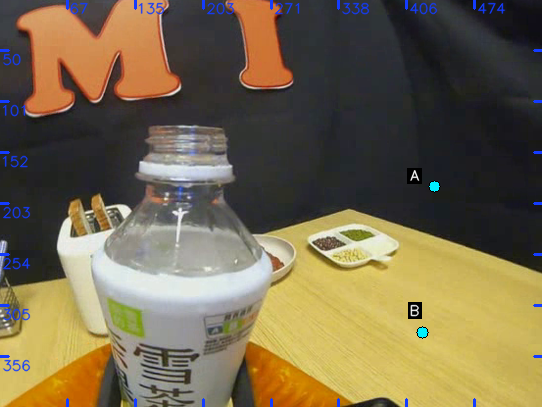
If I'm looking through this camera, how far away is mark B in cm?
Mark B sits about 37.7 cm away.
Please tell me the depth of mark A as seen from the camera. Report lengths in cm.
About 119.7 cm.
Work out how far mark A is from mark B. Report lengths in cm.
Looks like 97.8 cm.
